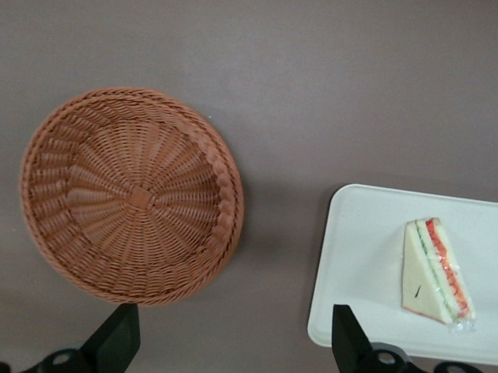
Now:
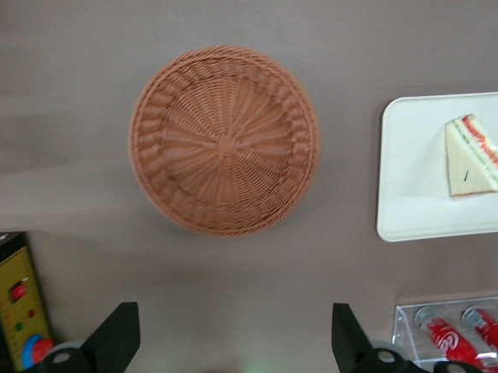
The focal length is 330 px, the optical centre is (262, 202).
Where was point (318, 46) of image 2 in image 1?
[267, 107]
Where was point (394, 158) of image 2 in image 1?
[339, 249]
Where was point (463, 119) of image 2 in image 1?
[427, 223]
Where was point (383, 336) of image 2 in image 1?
out of view
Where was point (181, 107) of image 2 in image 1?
[96, 145]
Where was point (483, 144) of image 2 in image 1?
[442, 259]
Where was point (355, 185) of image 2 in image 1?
[290, 271]
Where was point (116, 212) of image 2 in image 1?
[8, 245]
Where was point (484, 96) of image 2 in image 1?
[456, 200]
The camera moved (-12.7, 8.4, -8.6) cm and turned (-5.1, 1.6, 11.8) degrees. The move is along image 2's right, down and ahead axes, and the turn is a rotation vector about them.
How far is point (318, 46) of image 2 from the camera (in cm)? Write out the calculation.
Same point in image 1: (267, 107)
Lens distortion: small
Corrected for the turn = (267, 107) rotated by (5.1, -1.6, -11.8) degrees = (235, 76)
Disparity in x = 235 − 318 = -83 px
Pixels from centre = 235 − 262 = -27 px
Depth = (focal length × move right − pixels from centre × move ahead) / disparity = (330 × (-12.7) − (-27) × (-8.6)) / (-83) = (-4191 − 232.2) / (-83) = -4423.2 / (-83) = 53.3 cm
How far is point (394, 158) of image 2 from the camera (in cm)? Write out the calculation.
Same point in image 1: (339, 249)
Lens distortion: small
Corrected for the turn = (339, 249) rotated by (5.1, -1.6, -11.8) degrees = (334, 204)
Disparity in x = 334 − 394 = -60 px
Pixels from centre = 334 − 262 = 72 px
Depth = (focal length × move right − pixels from centre × move ahead) / disparity = (330 × (-12.7) − 72 × (-8.6)) / (-60) = (-4191 − (-619.2)) / (-60) = -3571.8 / (-60) = 59.5 cm
